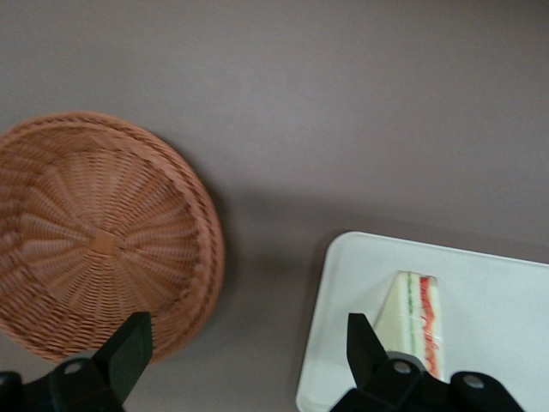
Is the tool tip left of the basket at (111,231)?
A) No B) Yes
A)
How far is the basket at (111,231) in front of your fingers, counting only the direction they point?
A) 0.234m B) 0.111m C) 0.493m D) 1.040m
A)
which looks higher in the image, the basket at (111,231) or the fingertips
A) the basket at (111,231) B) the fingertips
A)
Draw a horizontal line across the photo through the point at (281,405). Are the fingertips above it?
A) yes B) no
A)
